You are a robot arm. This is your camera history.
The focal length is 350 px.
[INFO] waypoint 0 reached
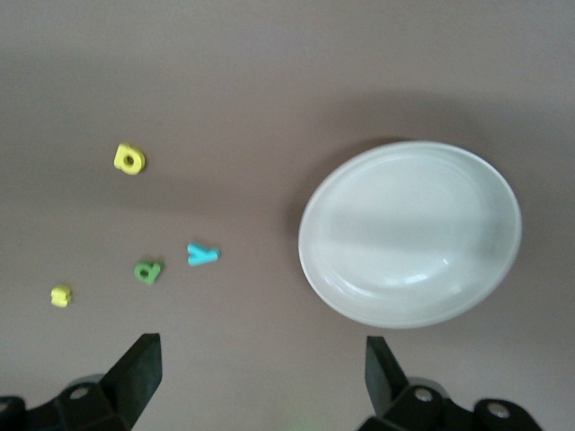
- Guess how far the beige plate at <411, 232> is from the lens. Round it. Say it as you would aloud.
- Thirty-four centimetres.
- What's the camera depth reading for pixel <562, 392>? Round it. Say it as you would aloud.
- Forty-two centimetres.
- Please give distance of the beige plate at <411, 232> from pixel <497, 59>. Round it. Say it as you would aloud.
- Sixteen centimetres.
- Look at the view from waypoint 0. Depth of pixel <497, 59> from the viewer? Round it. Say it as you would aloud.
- Twenty-seven centimetres.
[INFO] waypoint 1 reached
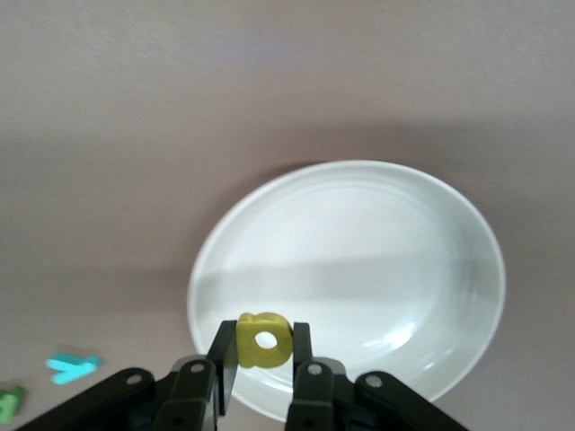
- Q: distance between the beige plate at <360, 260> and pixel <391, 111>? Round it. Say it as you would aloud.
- Nine centimetres.
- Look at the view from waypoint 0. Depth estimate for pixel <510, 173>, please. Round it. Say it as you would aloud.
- Thirty-one centimetres.
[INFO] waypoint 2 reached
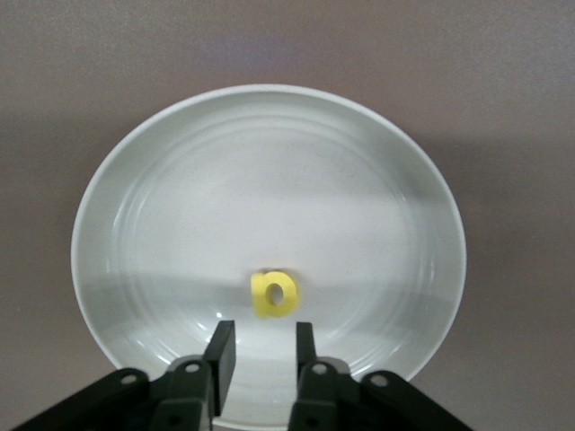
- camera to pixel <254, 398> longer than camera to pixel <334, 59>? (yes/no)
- Yes.
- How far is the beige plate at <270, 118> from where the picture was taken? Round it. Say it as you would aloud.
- Sixteen centimetres.
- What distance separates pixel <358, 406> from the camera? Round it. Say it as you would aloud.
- Eleven centimetres.
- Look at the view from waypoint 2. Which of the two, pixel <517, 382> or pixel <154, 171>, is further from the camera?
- Pixel <517, 382>.
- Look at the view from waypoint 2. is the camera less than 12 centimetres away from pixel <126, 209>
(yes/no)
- No.
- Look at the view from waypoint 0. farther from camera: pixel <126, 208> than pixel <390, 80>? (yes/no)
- Yes.
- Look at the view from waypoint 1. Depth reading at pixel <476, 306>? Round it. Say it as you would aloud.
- Twenty-three centimetres.
